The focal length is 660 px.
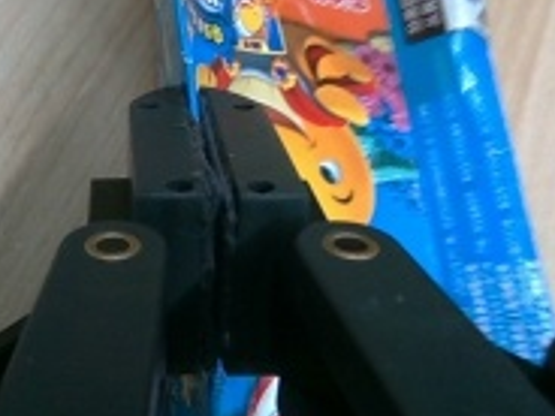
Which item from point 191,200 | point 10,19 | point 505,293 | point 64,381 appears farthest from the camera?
point 505,293

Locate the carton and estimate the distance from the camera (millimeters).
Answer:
(351, 55), 164 millimeters

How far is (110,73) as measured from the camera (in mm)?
134

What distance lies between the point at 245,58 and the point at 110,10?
3.3 cm

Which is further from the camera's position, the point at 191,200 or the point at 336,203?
the point at 336,203

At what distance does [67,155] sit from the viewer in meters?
0.125

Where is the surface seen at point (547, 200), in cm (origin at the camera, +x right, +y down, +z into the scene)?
(6.5, -0.2, 17.8)

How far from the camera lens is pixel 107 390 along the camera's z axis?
5.5 cm

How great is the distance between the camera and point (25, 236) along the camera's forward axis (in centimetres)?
11.8

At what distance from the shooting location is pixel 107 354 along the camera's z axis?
0.060m

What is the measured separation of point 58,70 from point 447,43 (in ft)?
0.312

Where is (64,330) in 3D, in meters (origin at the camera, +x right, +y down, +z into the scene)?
(-0.021, 0.012, 0.062)

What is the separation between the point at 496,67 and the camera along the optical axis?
0.604ft

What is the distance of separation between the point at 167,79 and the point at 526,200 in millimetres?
91

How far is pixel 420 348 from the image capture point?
0.215 ft

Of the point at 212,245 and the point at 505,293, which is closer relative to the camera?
the point at 212,245

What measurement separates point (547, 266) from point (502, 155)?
0.028 meters

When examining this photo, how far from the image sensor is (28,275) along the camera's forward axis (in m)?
0.116
